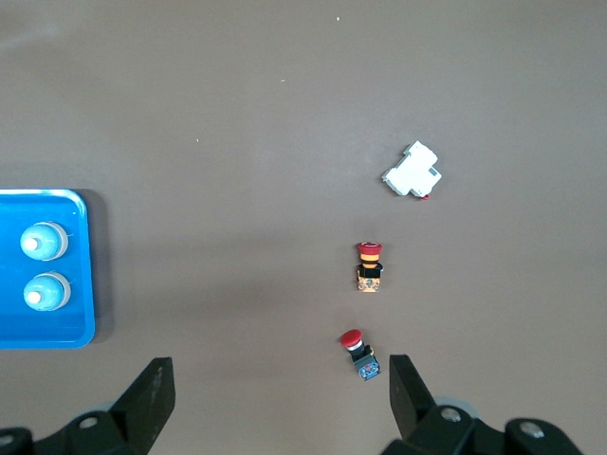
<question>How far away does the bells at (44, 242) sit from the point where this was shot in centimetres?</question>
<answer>57.7</answer>
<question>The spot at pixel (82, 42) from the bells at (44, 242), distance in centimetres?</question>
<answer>32.4</answer>
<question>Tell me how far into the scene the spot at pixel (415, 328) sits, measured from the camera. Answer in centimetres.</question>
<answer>62.4</answer>
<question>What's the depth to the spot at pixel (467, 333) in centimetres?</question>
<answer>62.5</answer>
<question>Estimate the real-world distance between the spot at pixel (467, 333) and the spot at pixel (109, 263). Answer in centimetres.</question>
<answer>62.0</answer>
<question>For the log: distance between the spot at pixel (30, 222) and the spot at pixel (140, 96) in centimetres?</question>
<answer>28.3</answer>
